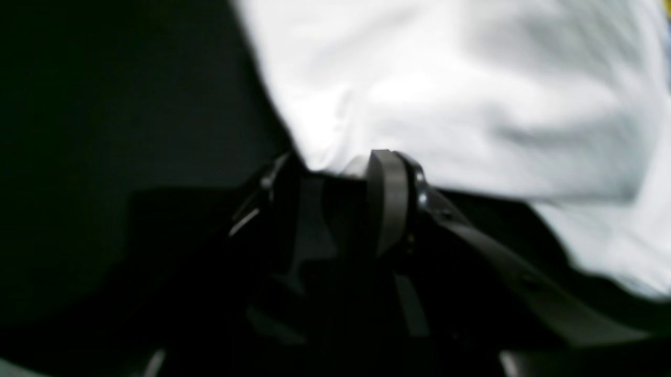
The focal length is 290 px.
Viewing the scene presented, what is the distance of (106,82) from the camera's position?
103mm

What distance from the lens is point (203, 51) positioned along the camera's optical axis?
114 mm

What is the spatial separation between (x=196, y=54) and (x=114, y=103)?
3.5cm

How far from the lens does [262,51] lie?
0.387 ft

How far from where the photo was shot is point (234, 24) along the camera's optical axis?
0.386 feet

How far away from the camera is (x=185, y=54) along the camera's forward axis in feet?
0.37

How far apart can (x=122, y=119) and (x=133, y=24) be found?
0.04 m

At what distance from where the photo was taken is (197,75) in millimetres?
113

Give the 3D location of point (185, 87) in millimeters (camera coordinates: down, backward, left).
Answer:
(-41, -111, 61)

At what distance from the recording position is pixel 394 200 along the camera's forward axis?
0.08 meters

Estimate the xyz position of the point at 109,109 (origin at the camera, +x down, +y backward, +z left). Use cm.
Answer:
(-3.0, -10.3, 8.5)

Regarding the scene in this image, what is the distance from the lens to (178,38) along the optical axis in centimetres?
11.1

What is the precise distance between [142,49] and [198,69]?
0.02 meters

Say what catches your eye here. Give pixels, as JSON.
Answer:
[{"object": "white cloth", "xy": [445, 94]}]
